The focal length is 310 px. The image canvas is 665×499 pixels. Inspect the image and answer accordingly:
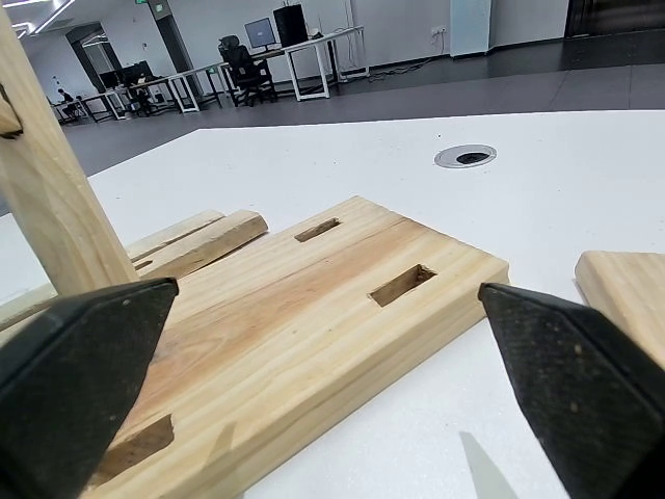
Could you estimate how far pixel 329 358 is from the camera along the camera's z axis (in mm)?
135

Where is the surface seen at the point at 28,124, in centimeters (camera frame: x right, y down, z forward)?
(-12.8, -6.0, 13.1)

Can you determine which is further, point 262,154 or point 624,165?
point 262,154

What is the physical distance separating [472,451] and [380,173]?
0.917 feet

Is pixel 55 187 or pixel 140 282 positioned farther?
pixel 55 187

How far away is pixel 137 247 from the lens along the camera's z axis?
0.280 metres

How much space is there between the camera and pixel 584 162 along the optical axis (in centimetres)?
26.2

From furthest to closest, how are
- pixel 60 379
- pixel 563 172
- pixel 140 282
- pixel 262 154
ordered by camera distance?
pixel 262 154 → pixel 563 172 → pixel 140 282 → pixel 60 379

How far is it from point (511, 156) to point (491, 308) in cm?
27.1

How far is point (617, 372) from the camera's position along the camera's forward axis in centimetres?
5.2

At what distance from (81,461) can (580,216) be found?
10.67 inches

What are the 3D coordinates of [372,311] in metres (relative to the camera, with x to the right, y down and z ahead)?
(0.020, 0.021, 0.150)

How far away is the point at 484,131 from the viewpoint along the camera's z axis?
0.365 meters

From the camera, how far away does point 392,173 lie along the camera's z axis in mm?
333

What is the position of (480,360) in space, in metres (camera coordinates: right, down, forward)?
(0.068, 0.042, 0.144)

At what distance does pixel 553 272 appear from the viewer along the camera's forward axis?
6.94 inches

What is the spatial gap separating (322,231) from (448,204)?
0.359 ft

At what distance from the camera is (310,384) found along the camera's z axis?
0.129m

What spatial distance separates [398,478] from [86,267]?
0.149m

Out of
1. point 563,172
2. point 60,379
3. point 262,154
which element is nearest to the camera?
point 60,379

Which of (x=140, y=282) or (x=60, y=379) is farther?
(x=140, y=282)

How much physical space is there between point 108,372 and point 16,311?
257 mm

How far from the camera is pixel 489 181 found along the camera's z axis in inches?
10.76
